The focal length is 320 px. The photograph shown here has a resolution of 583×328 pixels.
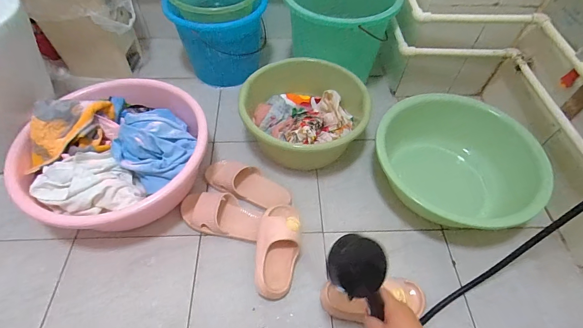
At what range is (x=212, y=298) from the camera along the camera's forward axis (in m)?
0.717

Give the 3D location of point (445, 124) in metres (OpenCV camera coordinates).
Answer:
(0.462, -0.118, 0.974)

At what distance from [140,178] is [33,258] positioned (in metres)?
0.309

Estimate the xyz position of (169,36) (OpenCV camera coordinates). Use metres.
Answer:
(-0.515, -0.540, 1.373)

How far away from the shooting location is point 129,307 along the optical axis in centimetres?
69.9

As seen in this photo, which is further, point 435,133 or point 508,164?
point 435,133

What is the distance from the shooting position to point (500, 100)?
3.521 ft

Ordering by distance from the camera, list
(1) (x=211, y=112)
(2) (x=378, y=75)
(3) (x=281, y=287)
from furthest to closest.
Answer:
(2) (x=378, y=75) > (1) (x=211, y=112) > (3) (x=281, y=287)

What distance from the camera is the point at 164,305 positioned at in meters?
0.704

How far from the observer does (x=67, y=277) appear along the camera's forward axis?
29.26 inches

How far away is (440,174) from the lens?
3.312 feet

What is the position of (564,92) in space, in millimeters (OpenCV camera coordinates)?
(700, -183, 832)

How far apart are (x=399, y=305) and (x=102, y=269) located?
2.175 feet

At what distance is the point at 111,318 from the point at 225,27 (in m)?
0.899

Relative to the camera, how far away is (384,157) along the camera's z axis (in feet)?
2.649

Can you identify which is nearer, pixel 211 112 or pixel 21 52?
pixel 21 52

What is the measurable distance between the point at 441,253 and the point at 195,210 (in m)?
0.617

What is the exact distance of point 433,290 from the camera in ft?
2.559

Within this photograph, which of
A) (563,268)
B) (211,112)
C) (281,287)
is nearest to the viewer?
(281,287)

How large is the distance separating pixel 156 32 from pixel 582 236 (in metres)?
1.569

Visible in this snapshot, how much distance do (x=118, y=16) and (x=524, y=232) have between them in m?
1.357

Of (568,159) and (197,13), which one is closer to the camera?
(568,159)

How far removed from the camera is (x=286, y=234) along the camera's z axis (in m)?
0.714
